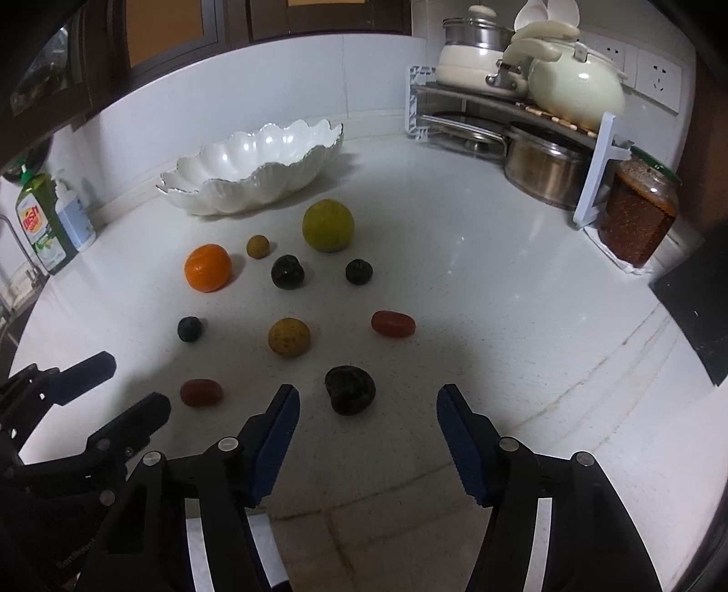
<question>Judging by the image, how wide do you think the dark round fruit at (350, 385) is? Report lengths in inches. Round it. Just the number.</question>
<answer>1</answer>
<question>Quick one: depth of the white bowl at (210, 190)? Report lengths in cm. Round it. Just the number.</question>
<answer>25</answer>
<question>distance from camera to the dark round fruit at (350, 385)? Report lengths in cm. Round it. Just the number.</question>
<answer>15</answer>
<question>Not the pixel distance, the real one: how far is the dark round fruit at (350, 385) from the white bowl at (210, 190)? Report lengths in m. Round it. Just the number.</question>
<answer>0.25</answer>
